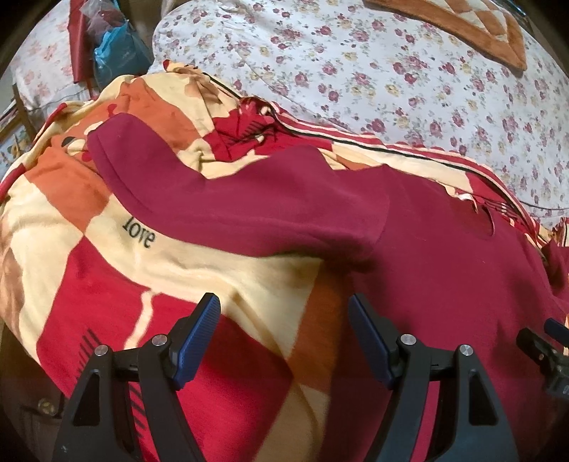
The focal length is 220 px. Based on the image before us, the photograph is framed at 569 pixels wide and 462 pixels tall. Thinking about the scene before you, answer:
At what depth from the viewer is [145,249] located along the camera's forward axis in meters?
0.19

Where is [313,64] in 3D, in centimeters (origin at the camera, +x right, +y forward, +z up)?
(5.4, 31.2, 32.7)

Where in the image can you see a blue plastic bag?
[117, 53]

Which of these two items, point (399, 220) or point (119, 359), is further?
point (399, 220)

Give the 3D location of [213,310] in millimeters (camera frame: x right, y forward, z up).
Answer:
(-37, 105, -37)

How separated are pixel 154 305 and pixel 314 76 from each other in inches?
16.59

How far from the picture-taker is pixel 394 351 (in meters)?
0.06

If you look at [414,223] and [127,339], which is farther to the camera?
[414,223]

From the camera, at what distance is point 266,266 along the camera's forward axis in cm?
16.9

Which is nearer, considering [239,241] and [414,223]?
[239,241]

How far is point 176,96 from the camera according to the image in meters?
0.29

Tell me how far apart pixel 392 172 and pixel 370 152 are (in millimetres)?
89

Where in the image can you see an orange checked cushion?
(473, 28)

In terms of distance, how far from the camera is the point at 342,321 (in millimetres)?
142

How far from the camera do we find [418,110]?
282mm

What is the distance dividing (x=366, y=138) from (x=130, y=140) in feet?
1.20

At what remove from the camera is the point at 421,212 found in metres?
0.21

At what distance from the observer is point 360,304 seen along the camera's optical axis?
96mm

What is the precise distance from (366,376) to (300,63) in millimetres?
468
